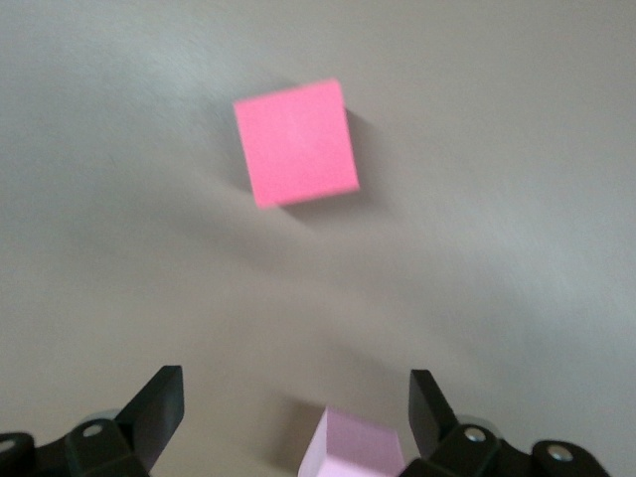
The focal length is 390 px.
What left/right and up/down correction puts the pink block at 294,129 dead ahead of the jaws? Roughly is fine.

Adjust 4 millimetres to the left and 120 millimetres up.

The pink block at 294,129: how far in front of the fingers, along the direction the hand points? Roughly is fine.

Roughly 58 millimetres.

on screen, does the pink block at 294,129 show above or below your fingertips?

The pink block at 294,129 appears above the fingertips in the photo.

